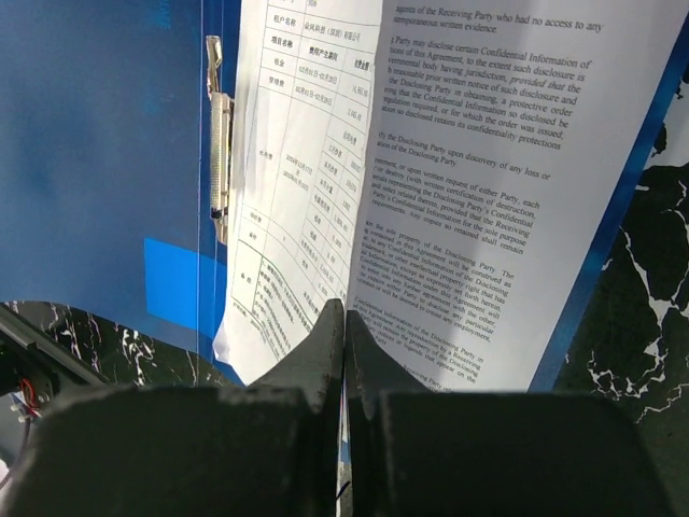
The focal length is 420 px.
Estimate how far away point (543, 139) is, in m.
0.184
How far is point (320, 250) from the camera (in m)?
0.235
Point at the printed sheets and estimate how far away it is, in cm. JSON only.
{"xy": [452, 162], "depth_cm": 20.6}
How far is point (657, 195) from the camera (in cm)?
16.9
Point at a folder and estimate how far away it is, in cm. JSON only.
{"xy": [97, 140], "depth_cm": 34.7}
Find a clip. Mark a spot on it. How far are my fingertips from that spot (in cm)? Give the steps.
Where the fingertips would meet: at (343, 318), depth ≈ 14.9 cm
Clip: at (220, 140), depth ≈ 26.5 cm
Ahead = object depth - fingertip depth = 26.5 - 14.9 = 11.6 cm
Right of the fingertips ≈ -7.9 cm
Down from the fingertips ≈ -9.7 cm
Distance = √(ahead² + right² + down²) = √(11.6² + (-7.9)² + (-9.7)²) = 17.1 cm
